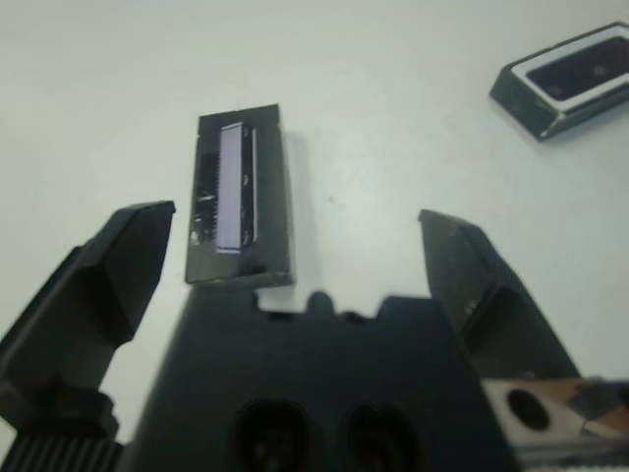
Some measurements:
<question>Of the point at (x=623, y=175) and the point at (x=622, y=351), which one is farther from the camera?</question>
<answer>point at (x=623, y=175)</answer>
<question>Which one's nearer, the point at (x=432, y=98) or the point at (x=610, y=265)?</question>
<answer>point at (x=610, y=265)</answer>
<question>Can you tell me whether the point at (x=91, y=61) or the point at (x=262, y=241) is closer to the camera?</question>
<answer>point at (x=262, y=241)</answer>
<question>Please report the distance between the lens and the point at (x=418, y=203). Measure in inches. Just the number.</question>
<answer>6.8</answer>
